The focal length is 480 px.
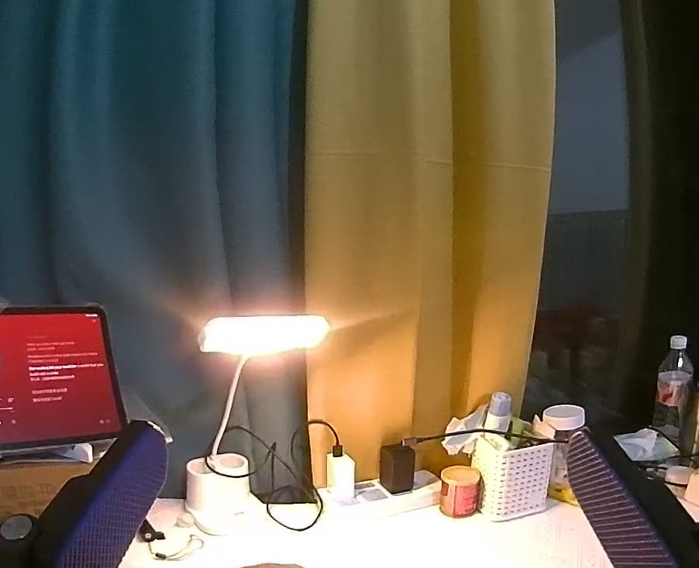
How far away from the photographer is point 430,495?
63.3 cm

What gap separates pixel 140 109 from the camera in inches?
19.95

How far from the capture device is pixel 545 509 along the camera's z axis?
1.948 ft

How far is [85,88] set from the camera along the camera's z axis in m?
0.49

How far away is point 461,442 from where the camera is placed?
2.111 ft

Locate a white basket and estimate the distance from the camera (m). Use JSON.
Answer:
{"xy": [516, 477], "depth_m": 0.576}

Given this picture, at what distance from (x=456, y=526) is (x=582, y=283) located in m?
0.68

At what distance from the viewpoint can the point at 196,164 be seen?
513 millimetres

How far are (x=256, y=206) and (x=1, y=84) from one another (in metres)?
0.40

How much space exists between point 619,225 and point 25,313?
3.999ft

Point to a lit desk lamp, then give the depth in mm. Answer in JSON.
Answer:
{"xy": [264, 334], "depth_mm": 484}

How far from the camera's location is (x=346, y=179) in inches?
22.86

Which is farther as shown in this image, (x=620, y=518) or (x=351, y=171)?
(x=351, y=171)

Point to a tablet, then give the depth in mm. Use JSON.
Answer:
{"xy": [24, 380], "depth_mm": 429}

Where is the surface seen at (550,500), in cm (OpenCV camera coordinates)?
(30.1, 32.6, 61.8)

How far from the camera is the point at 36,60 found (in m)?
0.47

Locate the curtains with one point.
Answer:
[427, 90]

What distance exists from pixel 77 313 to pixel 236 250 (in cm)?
21.6

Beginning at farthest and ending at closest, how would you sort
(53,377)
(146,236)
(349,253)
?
(349,253)
(146,236)
(53,377)

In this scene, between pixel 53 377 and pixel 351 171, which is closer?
pixel 53 377

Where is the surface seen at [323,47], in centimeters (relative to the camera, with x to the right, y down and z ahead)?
(-3.5, -30.0, 55.1)
